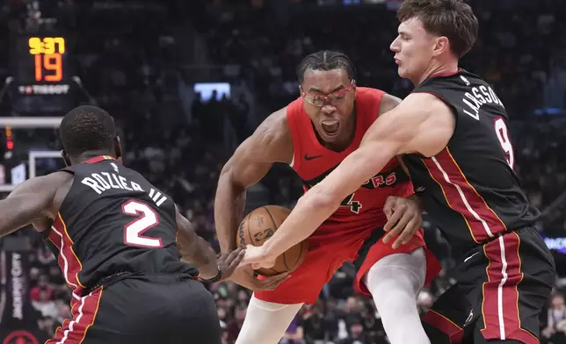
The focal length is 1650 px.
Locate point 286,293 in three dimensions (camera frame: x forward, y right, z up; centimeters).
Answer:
(901, 2, -67)

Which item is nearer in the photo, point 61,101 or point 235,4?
point 61,101

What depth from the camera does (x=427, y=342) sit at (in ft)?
23.7

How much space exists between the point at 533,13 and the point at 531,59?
1.86m

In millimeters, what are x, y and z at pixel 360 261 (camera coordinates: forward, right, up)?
(8617, 407, -467)

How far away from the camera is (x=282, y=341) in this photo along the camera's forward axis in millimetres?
20197

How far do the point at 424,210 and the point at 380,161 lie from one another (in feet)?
2.94

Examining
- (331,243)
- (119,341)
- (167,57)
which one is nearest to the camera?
(119,341)

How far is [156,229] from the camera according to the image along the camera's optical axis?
675 centimetres

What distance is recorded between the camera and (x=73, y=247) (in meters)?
6.56

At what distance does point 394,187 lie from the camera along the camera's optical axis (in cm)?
860

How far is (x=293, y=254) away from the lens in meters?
8.57

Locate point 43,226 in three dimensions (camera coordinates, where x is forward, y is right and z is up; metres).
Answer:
(6.75, -0.98, -0.23)

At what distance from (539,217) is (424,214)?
0.94m

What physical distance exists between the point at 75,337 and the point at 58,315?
14.7 m

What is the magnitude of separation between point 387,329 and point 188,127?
882 inches

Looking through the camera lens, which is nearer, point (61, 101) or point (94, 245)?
point (94, 245)

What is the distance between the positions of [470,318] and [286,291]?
2.15 meters

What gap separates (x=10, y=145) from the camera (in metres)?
16.7

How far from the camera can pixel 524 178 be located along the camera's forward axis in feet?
90.2

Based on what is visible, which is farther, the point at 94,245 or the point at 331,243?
the point at 331,243

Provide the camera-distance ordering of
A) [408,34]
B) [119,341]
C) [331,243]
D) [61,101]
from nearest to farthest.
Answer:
[119,341] < [408,34] < [331,243] < [61,101]

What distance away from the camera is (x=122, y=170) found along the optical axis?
696 cm
